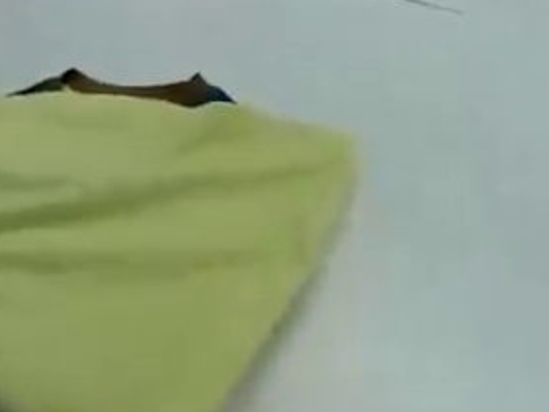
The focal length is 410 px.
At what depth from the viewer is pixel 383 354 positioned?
0.488 feet

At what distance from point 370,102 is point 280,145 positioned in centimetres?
9.0

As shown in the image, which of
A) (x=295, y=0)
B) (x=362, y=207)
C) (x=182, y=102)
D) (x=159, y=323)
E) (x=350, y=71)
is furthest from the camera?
(x=295, y=0)

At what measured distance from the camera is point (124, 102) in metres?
0.26

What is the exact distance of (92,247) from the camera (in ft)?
0.58

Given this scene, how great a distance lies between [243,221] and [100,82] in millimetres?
193

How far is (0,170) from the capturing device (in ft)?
0.70

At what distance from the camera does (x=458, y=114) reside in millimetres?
268

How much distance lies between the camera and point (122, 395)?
0.410 feet

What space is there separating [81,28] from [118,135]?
0.29 meters

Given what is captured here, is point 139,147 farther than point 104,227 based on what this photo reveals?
Yes

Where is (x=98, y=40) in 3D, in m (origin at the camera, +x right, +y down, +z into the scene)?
(-0.170, -0.185, 0.389)

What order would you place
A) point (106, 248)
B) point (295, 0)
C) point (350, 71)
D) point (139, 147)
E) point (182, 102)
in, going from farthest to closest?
point (295, 0) > point (350, 71) > point (182, 102) > point (139, 147) > point (106, 248)

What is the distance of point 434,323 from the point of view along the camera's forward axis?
0.519 ft

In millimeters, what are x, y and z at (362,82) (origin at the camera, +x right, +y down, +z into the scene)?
(68, -90, 292)

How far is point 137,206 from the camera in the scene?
0.19 meters

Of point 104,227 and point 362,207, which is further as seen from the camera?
point 362,207

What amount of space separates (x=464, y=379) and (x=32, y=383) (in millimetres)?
170

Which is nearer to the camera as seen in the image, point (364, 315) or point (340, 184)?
point (364, 315)

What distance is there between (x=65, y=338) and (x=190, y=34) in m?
0.32

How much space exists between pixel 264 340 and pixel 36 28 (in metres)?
0.53

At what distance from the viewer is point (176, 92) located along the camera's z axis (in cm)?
26.7

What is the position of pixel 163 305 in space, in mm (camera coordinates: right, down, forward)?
(-43, 39, 154)
